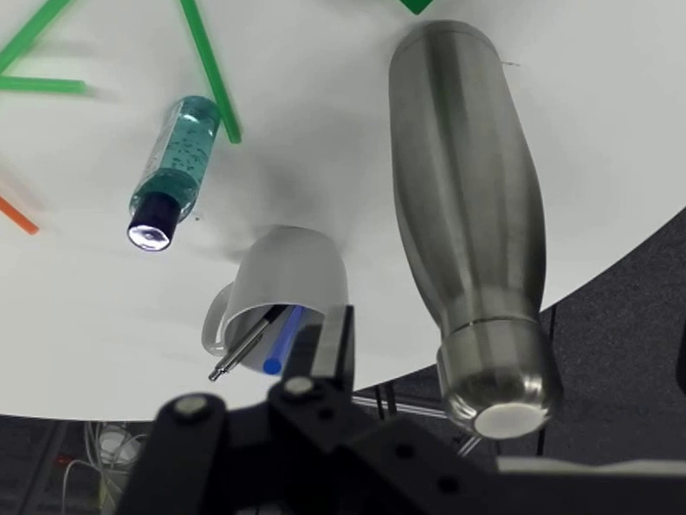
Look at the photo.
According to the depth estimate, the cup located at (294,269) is 19 inches from the camera.
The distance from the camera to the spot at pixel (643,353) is 75 inches.
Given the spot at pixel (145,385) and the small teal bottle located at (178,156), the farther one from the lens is the spot at pixel (145,385).
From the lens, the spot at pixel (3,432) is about 110 inches away.
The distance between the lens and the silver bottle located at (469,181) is 10 inches.
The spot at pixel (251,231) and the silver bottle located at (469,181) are 12 inches apart.
